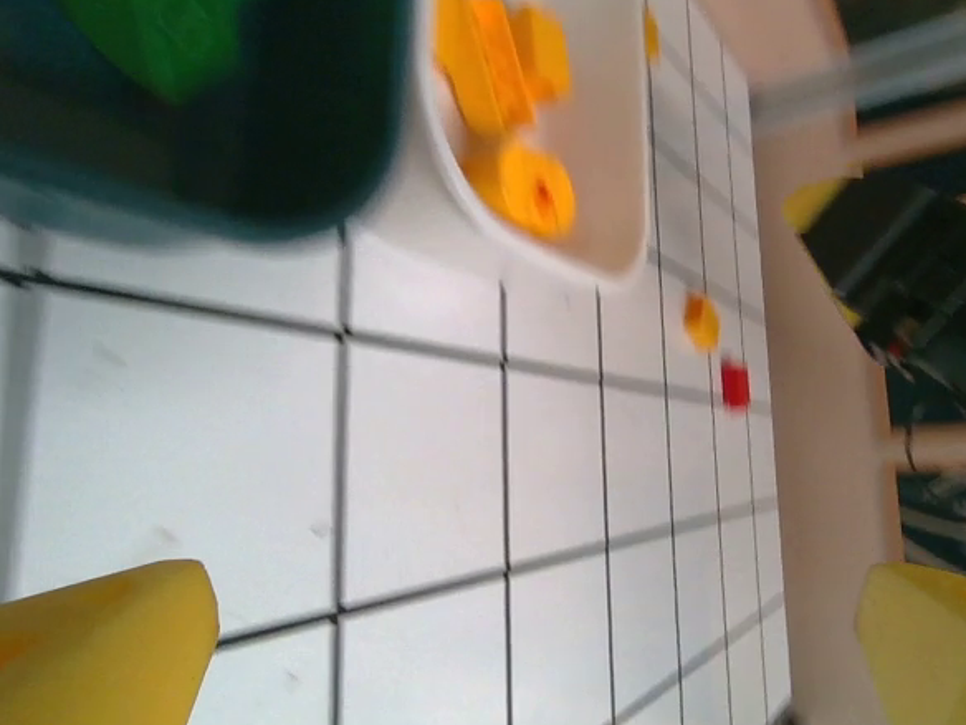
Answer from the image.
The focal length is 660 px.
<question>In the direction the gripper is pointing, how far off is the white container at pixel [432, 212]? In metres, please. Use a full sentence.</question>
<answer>Counting only the direction the gripper points, the white container at pixel [432, 212] is ahead of the jaw tips by 0.155 m.</answer>
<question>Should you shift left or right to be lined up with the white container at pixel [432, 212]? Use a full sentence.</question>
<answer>For alignment with the white container at pixel [432, 212], the direction of travel is left.</answer>
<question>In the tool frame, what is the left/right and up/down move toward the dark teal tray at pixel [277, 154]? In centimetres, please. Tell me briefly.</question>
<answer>Go 8.1 cm to the left and 3.8 cm up.</answer>
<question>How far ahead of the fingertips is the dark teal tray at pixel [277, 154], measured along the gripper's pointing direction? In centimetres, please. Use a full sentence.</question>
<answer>The remaining forward travel before the fingers are even with the dark teal tray at pixel [277, 154] is 14.3 cm.</answer>
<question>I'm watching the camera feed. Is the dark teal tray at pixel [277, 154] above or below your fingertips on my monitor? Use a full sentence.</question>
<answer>In the frame, the dark teal tray at pixel [277, 154] is above the fingertips.</answer>
